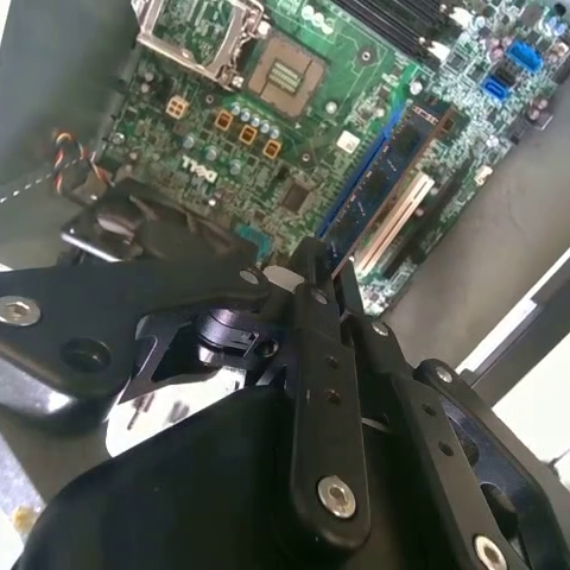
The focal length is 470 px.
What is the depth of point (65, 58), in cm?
22.5
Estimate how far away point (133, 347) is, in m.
0.077
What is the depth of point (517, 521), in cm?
8.9
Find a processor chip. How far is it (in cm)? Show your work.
Location: (286, 76)
Opposite edges: (269, 104), (302, 46)
Size in pixels = √((302 - 269)² + (104 - 46)²) = 67 px
Real size ≈ 4.1 cm
Distance = focal length × real size / size in pixels = 470 × 4.1 / 67 = 28.8 cm
